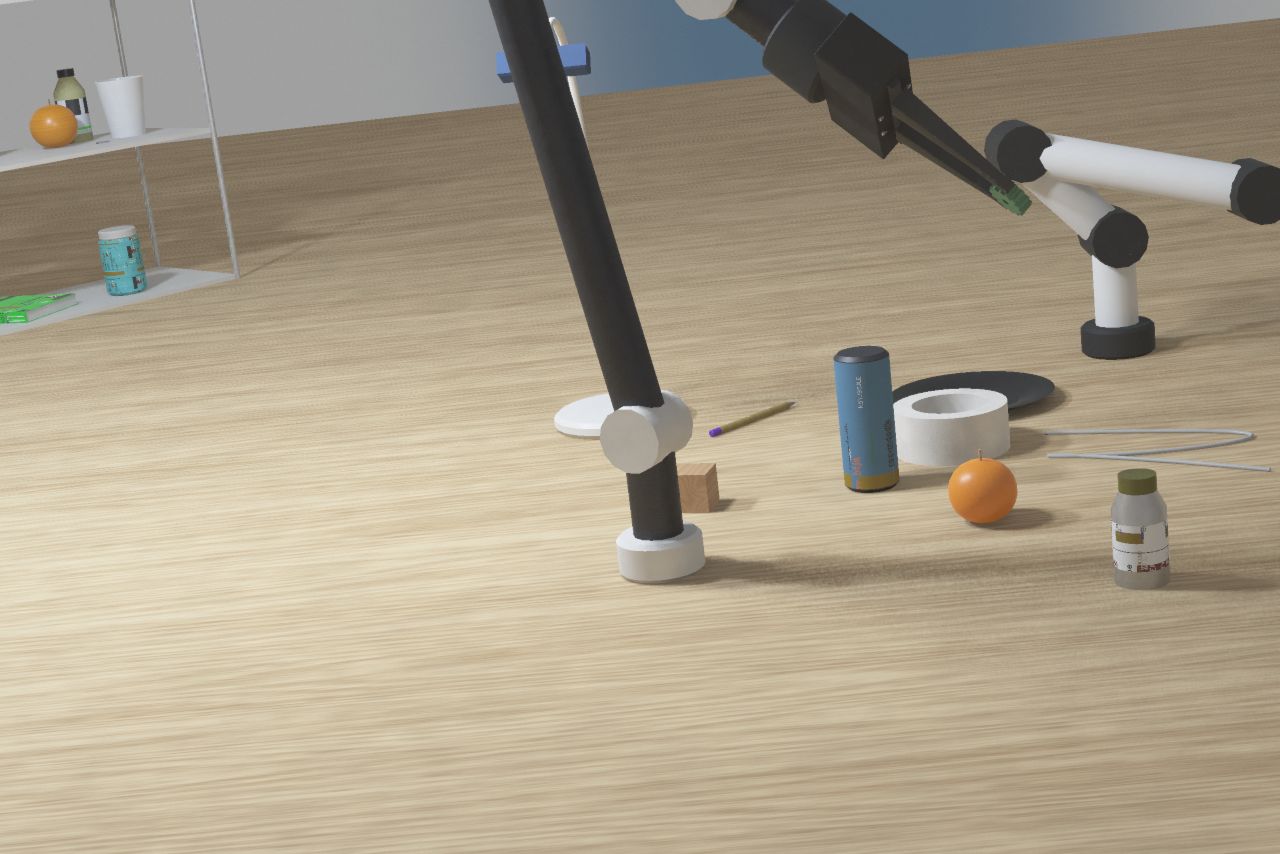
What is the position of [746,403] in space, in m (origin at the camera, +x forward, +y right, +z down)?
(2.282, 0.123, -0.027)

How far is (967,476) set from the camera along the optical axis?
1.750m

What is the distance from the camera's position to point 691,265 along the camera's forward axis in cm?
317.8

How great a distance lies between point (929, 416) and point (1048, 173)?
0.425 m

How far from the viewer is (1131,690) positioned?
1.384 m

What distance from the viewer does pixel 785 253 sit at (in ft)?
10.454

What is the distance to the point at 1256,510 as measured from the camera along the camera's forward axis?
5.647ft

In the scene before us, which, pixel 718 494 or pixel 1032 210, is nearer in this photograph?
pixel 718 494

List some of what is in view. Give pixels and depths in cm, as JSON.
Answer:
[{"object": "gear", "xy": [1012, 199], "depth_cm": 148.0}]

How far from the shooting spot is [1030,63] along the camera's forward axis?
5688 millimetres

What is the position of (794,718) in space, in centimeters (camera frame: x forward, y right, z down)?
(140.3, 10.9, 20.6)

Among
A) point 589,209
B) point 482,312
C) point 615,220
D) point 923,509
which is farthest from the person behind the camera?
point 615,220

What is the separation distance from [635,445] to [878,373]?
0.297 metres

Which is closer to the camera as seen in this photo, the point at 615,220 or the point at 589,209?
the point at 589,209

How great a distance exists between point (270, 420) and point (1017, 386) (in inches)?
36.27

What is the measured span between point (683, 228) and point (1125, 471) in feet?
6.660

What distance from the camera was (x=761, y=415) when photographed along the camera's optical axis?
2.202 meters

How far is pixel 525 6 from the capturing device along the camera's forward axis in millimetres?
1639
